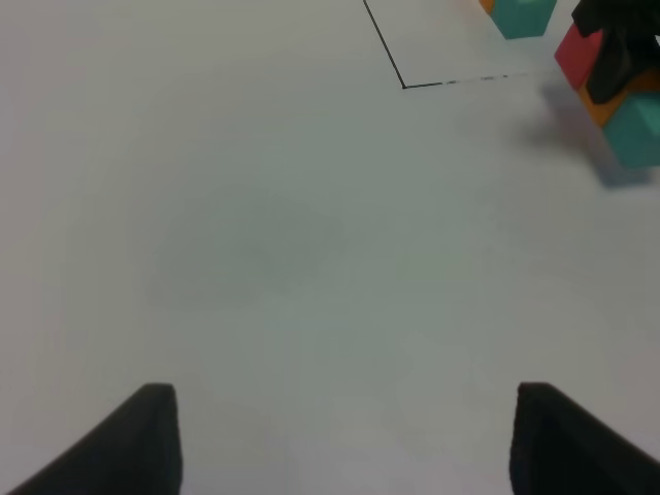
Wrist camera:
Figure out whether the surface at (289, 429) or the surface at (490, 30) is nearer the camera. The surface at (289, 429).
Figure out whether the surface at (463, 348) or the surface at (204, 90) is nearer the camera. The surface at (463, 348).
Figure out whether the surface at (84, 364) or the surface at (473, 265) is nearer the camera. The surface at (84, 364).
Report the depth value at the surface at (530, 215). About 453mm.
